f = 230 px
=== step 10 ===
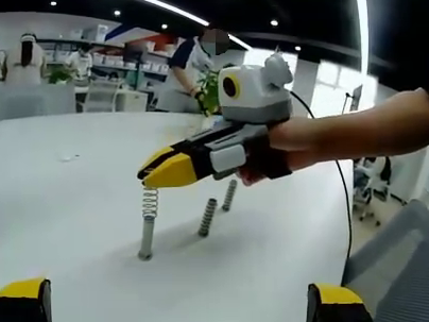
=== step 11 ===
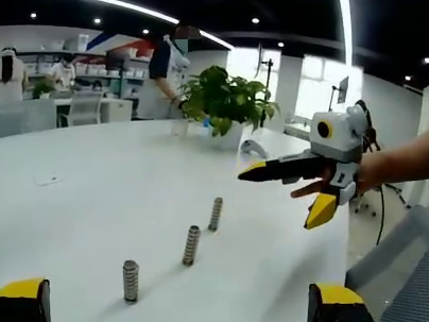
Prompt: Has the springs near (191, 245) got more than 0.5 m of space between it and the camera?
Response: No.

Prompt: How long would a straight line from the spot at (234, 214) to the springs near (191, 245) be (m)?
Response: Approximately 0.175 m.

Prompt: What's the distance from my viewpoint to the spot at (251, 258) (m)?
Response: Approximately 0.305 m.

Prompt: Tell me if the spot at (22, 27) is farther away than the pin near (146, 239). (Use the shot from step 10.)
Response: Yes.

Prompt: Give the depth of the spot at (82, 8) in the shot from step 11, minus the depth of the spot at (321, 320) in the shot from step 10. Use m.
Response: 3.388 m.

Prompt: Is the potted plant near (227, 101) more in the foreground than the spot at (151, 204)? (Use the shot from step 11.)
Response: No.

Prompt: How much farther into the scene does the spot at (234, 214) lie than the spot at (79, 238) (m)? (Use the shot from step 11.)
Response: Approximately 0.162 m.

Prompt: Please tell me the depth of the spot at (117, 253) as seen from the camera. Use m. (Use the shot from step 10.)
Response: Approximately 0.232 m.

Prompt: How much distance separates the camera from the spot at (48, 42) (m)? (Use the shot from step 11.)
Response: Approximately 3.237 m.

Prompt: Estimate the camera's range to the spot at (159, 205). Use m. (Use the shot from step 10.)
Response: Approximately 0.360 m.

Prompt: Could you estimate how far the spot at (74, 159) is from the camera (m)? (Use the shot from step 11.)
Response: Approximately 0.548 m.

